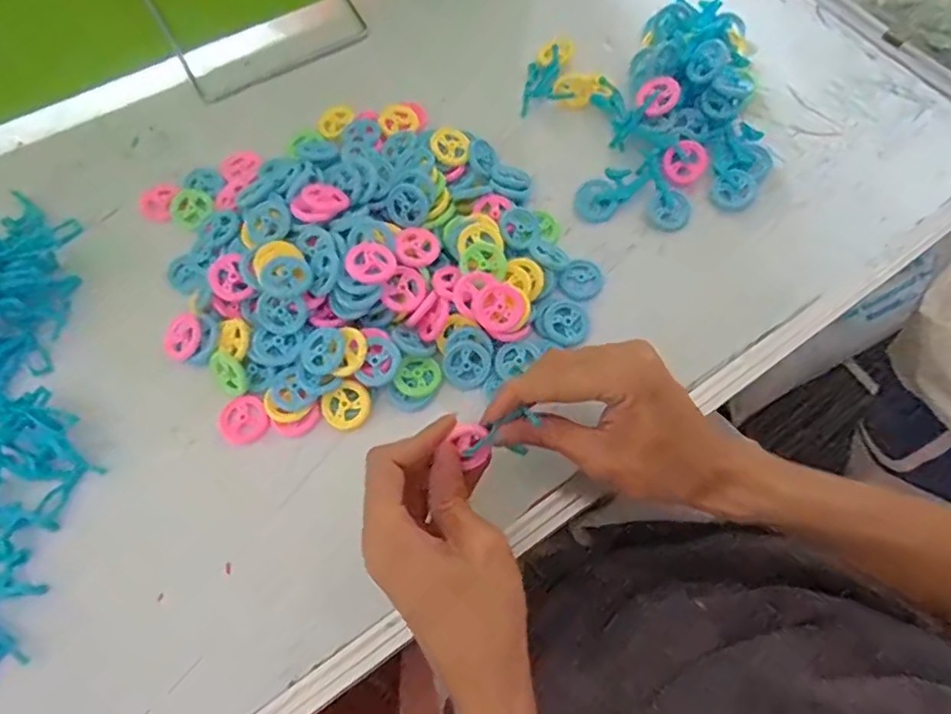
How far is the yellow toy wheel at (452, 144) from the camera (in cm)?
41.0
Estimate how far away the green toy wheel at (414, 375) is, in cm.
35.7
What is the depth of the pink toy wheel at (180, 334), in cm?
36.9
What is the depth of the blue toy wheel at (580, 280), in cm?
38.3
